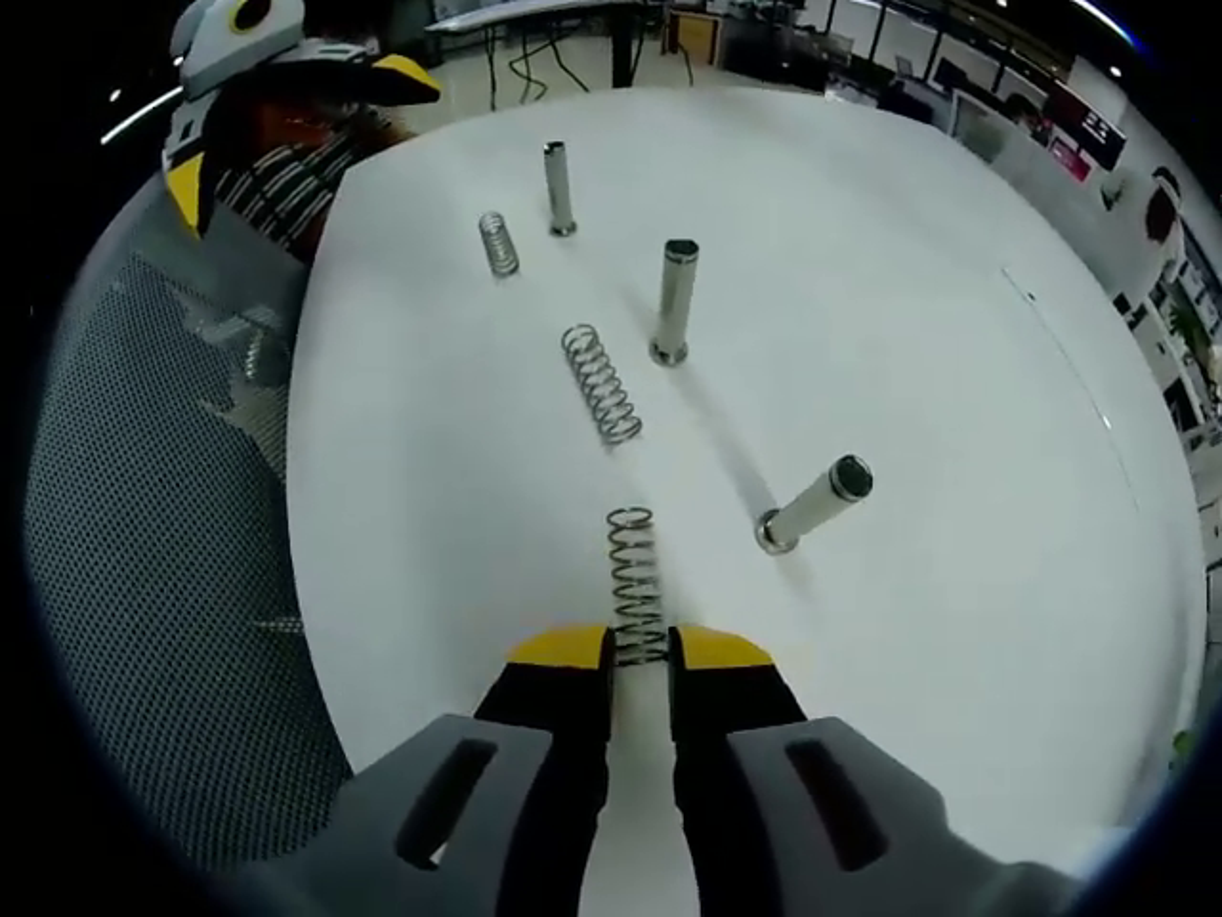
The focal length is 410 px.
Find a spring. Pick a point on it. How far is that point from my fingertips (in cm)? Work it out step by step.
Where the fingertips would meet: pixel (637, 641), depth: about 12.5 cm
Spring: pixel (634, 564), depth: about 13.4 cm
Forward = object depth - fingertip depth = 13.4 - 12.5 = 0.9 cm
Right of the fingertips: about -0.1 cm
Down from the fingertips: about -2.5 cm
Distance = sqrt(forward^2 + right^2 + down^2) = sqrt(0.9^2 + (-0.1)^2 + (-2.5)^2) = 2.7 cm
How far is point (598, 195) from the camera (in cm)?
23.4
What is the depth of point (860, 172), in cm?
28.6
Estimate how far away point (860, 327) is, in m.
0.183
